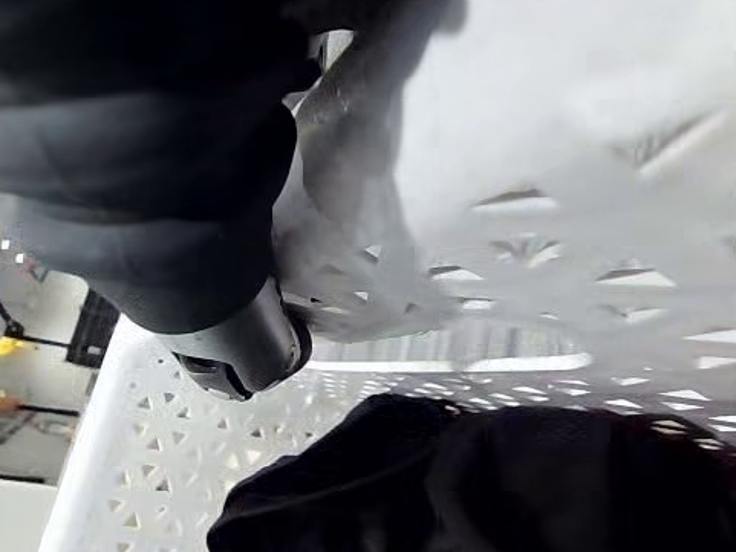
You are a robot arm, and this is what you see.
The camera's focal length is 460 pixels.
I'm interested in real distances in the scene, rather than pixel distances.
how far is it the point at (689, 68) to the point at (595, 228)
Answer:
2.3 cm
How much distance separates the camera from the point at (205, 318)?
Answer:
7.2 cm
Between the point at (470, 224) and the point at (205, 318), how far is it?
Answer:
4.3 cm
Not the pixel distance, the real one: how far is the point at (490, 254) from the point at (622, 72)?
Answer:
3.2 cm
